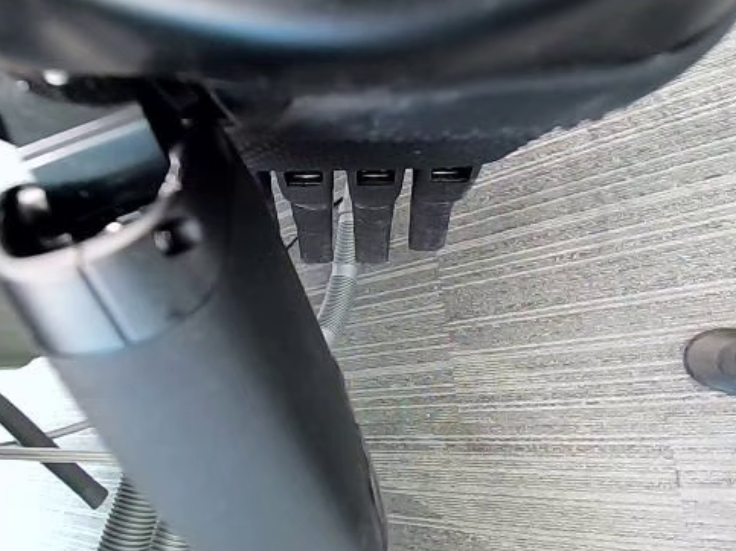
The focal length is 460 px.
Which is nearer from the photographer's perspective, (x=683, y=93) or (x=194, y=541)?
(x=194, y=541)

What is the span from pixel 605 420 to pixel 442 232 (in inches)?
19.73

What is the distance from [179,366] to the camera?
47 mm

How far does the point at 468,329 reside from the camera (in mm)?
646

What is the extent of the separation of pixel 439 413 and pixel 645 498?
25.4 centimetres

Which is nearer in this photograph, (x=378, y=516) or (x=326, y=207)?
(x=378, y=516)

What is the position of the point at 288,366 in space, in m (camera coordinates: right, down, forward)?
(-0.010, 0.011, 0.056)

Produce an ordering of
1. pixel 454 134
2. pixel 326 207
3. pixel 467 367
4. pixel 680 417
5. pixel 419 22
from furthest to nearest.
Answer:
pixel 467 367, pixel 680 417, pixel 326 207, pixel 454 134, pixel 419 22

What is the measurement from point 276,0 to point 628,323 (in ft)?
1.976

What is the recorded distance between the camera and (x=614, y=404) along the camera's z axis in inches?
21.68

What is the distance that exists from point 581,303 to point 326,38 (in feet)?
1.966

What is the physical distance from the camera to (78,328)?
4.4 cm

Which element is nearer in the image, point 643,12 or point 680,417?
point 643,12

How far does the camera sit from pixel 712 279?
516 millimetres

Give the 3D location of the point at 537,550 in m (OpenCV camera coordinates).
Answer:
(0.212, 0.348, 0.576)

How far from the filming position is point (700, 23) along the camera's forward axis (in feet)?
0.164

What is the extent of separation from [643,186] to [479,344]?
27.1cm

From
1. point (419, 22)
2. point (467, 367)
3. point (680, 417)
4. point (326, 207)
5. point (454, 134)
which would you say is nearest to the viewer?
point (419, 22)

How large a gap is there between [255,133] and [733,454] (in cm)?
61.8

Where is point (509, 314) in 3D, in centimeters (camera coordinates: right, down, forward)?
(18.7, 5.3, 62.0)

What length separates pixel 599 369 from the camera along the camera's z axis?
562 mm

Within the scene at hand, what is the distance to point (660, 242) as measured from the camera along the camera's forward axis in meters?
0.543

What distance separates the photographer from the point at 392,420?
27.14 inches
